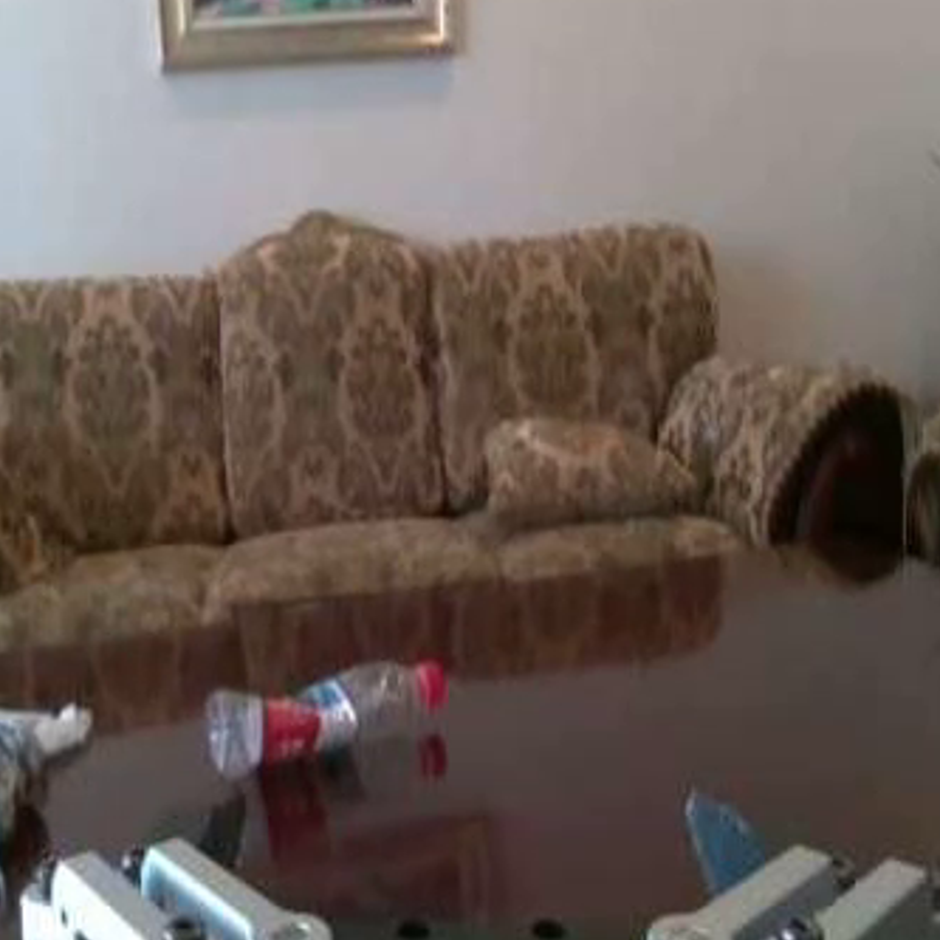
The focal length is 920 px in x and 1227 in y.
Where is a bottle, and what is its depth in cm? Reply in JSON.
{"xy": [368, 698], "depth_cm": 82.8}
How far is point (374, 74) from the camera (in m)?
2.473
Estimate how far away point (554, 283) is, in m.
2.275
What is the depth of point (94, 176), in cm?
240.4
